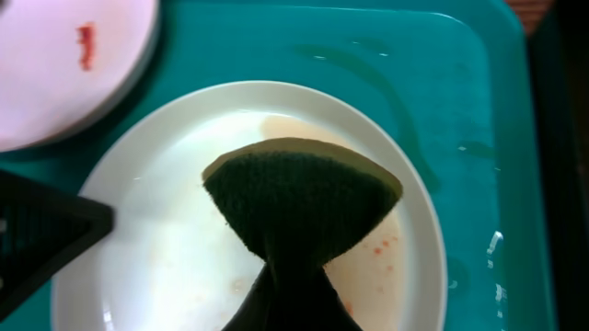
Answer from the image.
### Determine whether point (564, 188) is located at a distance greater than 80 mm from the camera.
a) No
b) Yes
b) Yes

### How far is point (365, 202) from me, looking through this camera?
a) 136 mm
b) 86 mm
b) 86 mm

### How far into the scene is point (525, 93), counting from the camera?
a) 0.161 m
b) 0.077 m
a) 0.161 m

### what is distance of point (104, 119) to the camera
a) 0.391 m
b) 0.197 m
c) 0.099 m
b) 0.197 m

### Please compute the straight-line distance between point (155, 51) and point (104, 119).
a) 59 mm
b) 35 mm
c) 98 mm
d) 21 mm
a) 59 mm

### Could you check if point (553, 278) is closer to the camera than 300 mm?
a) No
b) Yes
b) Yes

